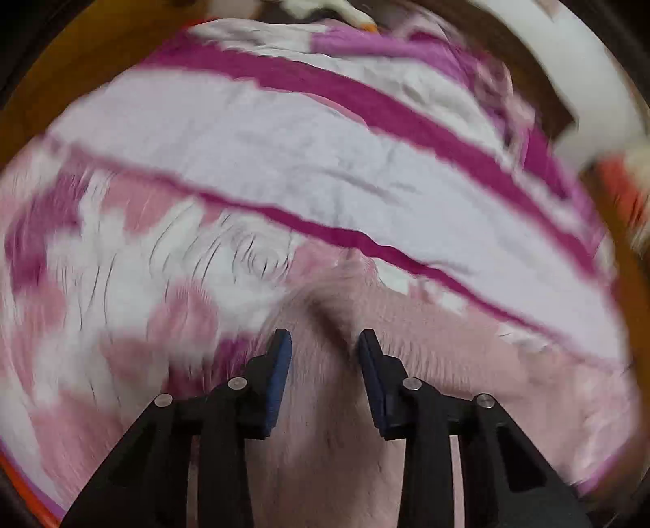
Report the depth value at the sweater near <447, 366>.
I'd say 14.4 centimetres.

What is the range offset of point <270, 246> behind point <215, 397>?
I'd say 8.5 centimetres.

Which of point <320, 448> or point <527, 260> is the shorter distance from the camera?
Looks like point <320, 448>.

How far from the camera would you say point <352, 340> is?
The depth is 13.1 centimetres.

Estimate the camera's range to point <432, 215>.
Its depth is about 22.3 centimetres.

Let me know the depth of point <399, 308>.
That's 15.9 centimetres.

